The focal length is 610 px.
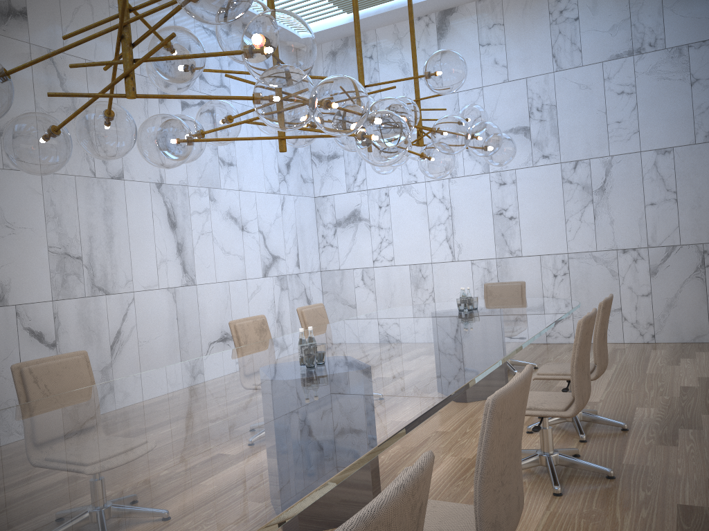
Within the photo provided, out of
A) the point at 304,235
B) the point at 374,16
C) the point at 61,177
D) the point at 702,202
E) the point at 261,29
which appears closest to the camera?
the point at 261,29

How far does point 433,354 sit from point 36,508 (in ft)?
7.62

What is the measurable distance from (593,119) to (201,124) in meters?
6.31

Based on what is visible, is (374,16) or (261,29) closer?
(261,29)

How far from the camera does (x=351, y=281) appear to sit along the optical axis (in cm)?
1009

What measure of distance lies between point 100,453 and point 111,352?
4775mm

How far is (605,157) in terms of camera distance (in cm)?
817

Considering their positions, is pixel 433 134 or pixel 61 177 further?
pixel 61 177

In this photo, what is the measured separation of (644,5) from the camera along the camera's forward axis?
7869mm

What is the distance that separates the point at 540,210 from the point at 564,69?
1.93 metres

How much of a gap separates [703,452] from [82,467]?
372cm

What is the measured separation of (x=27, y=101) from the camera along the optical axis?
5.86 metres

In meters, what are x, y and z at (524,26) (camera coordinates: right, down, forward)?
(2.38, -3.35, 8.59)

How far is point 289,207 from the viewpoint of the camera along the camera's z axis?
967 centimetres

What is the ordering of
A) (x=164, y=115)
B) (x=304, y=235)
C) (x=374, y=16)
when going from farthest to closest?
(x=304, y=235) > (x=374, y=16) > (x=164, y=115)

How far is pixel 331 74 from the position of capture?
33.0ft

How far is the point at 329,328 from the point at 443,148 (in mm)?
1887

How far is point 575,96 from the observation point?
8310mm

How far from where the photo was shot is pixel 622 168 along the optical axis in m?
8.09

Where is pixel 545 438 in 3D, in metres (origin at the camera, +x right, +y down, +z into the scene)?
(1.18, 1.06, 3.77)

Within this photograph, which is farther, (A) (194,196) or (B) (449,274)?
(B) (449,274)

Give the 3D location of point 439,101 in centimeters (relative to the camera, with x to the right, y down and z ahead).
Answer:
(127, -246, 923)

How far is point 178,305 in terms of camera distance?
7.42m
